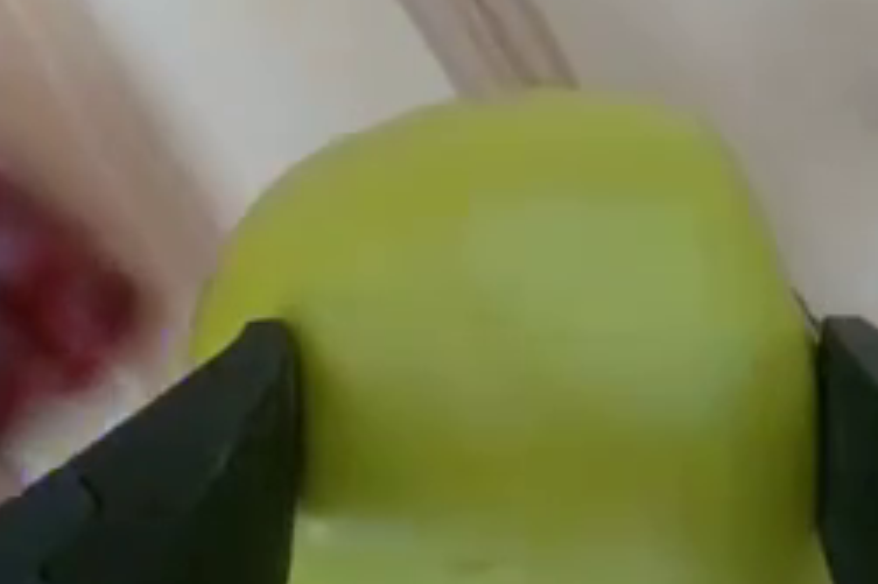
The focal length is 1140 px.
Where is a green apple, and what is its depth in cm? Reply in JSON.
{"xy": [508, 260], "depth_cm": 10.2}
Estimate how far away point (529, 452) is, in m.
0.099
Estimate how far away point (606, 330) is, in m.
0.100
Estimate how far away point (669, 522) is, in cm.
9.8
